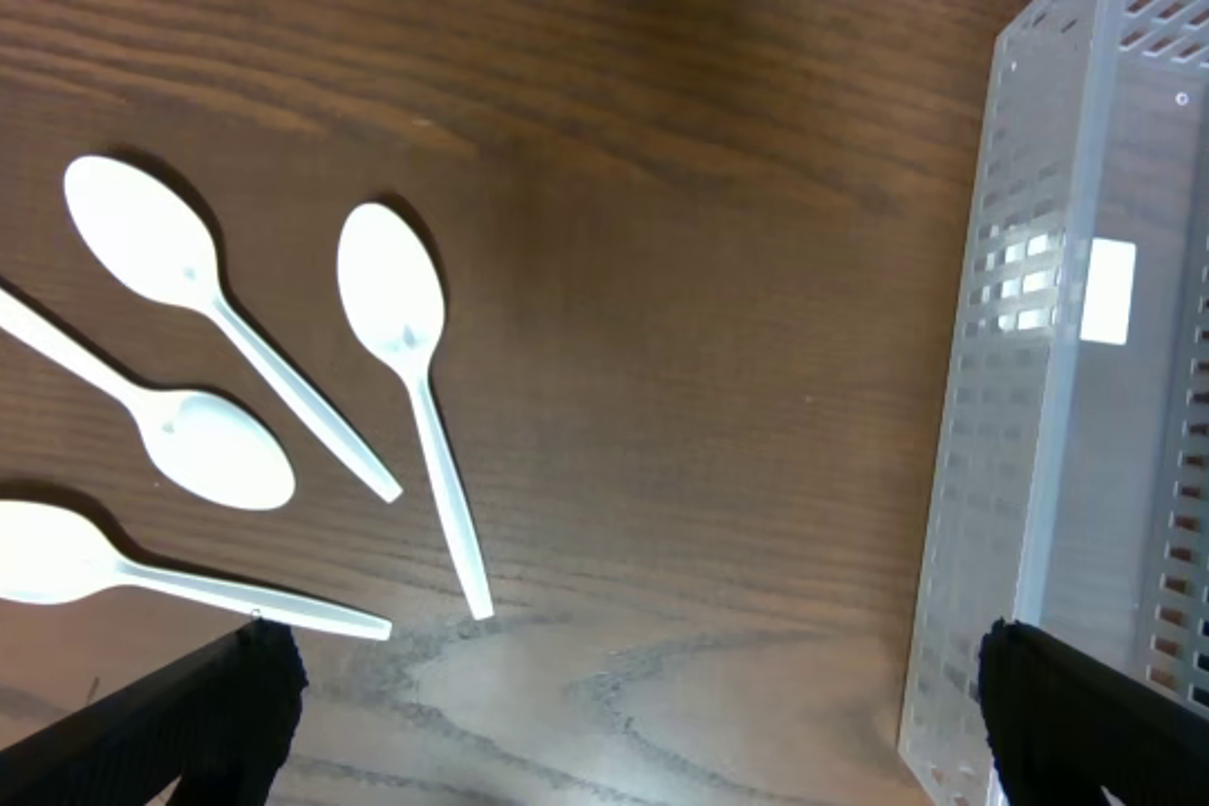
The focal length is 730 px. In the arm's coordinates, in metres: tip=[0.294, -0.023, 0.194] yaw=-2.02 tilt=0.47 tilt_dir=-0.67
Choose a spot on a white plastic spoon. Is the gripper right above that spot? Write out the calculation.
White plastic spoon: pixel (216, 451)
Going straight down, the gripper lands at: (571, 489)
Offset right in the image ≈ -0.139 m
Offset up in the image ≈ 0.015 m
Image right, in the arm's axes = (cos(yaw), sin(yaw)) = (cos(-2.02), sin(-2.02)) = (-0.434, -0.901)
Image up, in the arm's axes = (-sin(yaw), cos(yaw)) = (0.901, -0.434)
Move = offset right × image right + offset up × image up = -0.139 × (-0.434, -0.901) + 0.015 × (0.901, -0.434) = (0.074, 0.119) m
Target = tip + move = (0.294, -0.023) + (0.074, 0.119) = (0.368, 0.096) m
Distance to move = √(0.074² + 0.119²) = 0.140 m
Lined up (within 0.02 m)? 0.140 ≥ 0.02, so no
